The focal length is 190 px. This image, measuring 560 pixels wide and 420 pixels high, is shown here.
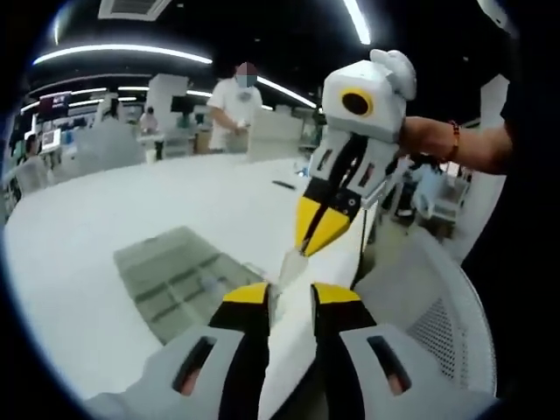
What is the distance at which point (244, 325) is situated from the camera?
64 mm

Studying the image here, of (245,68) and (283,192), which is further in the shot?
(245,68)

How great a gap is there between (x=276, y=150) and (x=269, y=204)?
935mm

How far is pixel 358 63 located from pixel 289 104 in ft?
17.862

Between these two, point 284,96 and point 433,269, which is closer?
point 433,269

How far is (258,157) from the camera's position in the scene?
4.141 feet

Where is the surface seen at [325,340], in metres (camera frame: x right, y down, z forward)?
(0.016, 0.057, 0.061)

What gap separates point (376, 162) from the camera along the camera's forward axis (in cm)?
15.2

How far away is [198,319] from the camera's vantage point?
19.1cm

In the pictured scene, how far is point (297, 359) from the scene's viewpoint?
0.549 ft

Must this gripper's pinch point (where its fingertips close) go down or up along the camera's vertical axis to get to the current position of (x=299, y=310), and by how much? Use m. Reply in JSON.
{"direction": "down", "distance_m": 0.107}

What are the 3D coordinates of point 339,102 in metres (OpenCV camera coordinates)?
(0.043, -0.084, 0.135)

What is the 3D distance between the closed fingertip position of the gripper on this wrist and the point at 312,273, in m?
0.223

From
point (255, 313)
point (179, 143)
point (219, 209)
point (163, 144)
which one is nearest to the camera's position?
point (255, 313)

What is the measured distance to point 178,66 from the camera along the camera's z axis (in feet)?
10.012

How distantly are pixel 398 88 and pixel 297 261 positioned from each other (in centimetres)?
17.1

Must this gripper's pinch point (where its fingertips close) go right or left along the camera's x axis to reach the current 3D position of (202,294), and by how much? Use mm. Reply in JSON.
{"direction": "left", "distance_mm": 125}

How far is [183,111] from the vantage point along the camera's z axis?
3.047 meters

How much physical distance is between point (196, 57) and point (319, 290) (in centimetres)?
450.7

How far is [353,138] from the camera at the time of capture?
0.168 meters

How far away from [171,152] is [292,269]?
317.9 centimetres

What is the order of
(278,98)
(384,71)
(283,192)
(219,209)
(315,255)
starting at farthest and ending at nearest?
1. (278,98)
2. (283,192)
3. (219,209)
4. (315,255)
5. (384,71)

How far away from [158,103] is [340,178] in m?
5.115

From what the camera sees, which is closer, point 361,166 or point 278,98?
point 361,166

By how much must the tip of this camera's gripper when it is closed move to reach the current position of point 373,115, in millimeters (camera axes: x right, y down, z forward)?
(71, -122, 2)

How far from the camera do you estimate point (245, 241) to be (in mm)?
385

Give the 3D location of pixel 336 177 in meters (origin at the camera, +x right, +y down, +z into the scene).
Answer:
(0.046, -0.025, 0.171)
